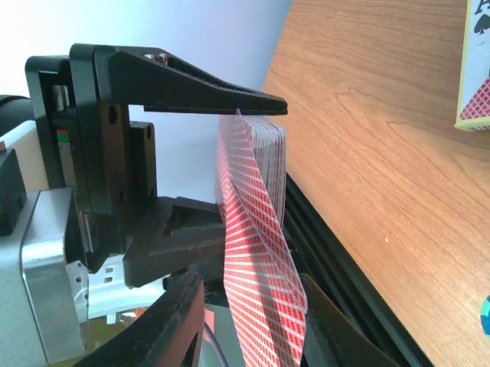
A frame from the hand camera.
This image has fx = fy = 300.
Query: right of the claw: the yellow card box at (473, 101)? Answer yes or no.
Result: yes
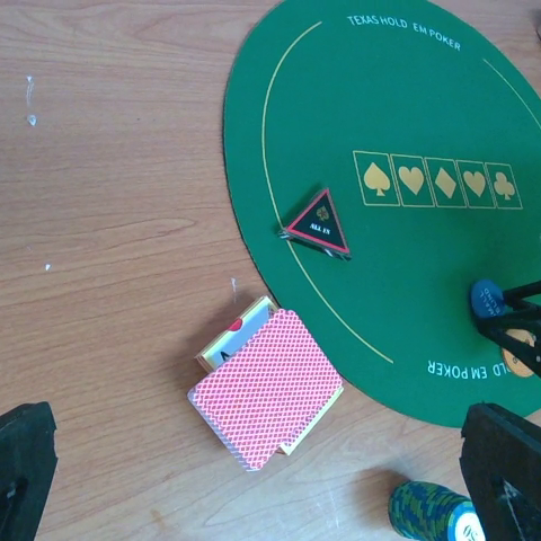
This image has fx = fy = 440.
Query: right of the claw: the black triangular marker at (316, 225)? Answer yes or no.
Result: yes
